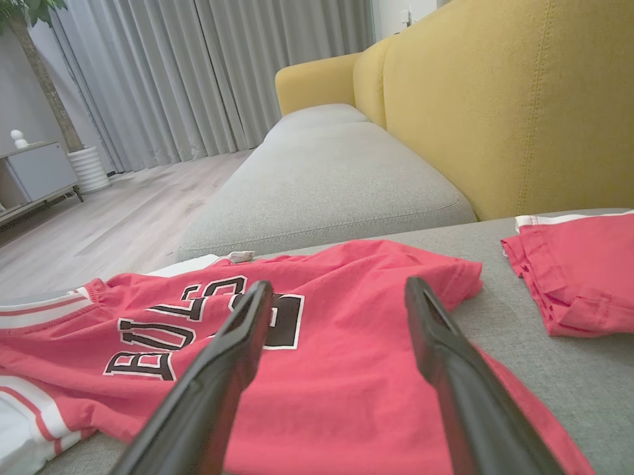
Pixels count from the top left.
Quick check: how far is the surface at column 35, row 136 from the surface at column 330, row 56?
roughly 2.64 m

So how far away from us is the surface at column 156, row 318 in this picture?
roughly 0.26 m

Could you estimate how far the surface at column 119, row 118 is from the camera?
roughly 3.47 m

